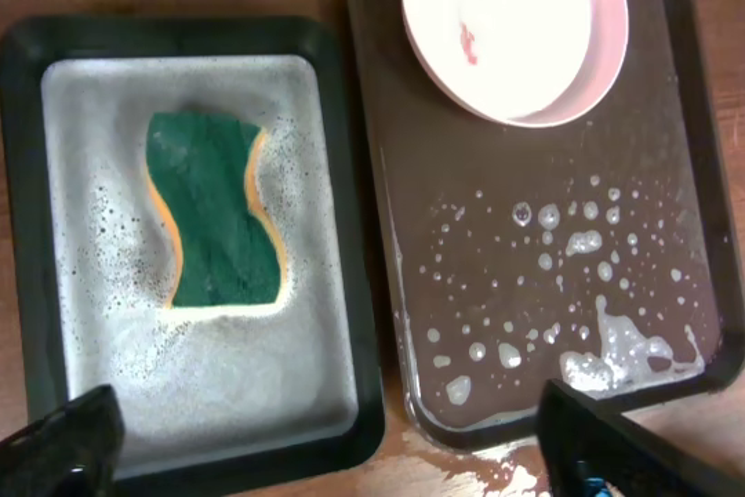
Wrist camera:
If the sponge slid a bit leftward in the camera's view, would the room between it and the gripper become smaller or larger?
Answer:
Larger.
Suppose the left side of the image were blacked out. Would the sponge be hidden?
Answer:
Yes.
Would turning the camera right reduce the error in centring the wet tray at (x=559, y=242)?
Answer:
Yes.
